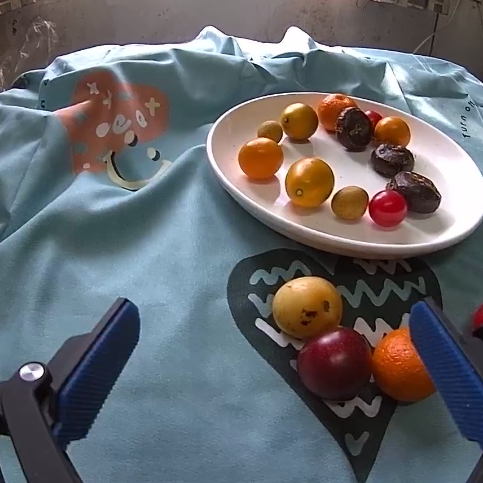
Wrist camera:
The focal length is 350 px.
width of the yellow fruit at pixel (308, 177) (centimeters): 4
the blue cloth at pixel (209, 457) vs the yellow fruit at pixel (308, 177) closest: blue cloth
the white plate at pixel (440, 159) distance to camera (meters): 0.34
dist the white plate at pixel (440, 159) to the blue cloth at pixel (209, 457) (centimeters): 34
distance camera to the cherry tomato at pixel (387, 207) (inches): 10
